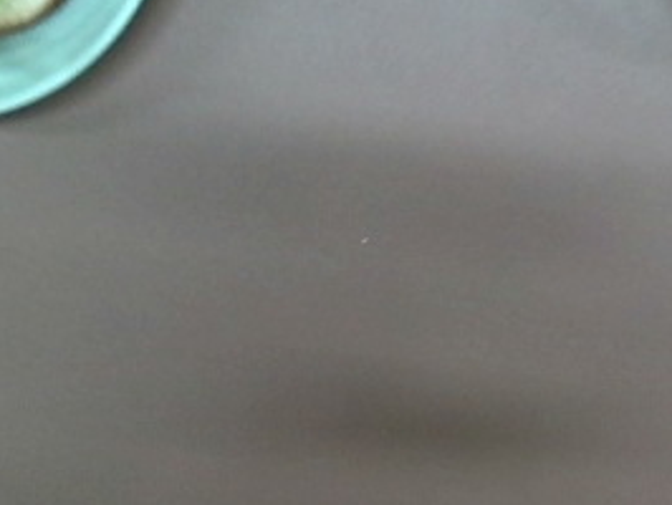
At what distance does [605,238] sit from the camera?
39.5 cm

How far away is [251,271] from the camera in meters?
0.415

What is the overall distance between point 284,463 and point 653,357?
0.167 meters

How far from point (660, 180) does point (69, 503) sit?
29.2 centimetres

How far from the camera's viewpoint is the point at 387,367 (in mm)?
416

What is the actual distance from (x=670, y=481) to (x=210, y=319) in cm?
21.2

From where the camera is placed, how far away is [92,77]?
40.7 cm

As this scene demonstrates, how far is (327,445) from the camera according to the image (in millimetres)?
426

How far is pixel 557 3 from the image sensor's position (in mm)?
380

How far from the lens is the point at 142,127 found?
0.408 meters

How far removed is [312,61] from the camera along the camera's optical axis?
396mm

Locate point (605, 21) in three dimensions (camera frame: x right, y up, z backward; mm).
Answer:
(103, 88, -379)

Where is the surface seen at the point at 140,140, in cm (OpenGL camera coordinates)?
(-7.5, 4.2, -41.0)

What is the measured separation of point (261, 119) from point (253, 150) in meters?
0.012

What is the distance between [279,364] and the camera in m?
0.421

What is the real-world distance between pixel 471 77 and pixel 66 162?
0.163 m

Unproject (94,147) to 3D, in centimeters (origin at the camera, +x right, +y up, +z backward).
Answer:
(-9.2, 3.9, -41.2)

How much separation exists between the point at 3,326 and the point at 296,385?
4.86 inches
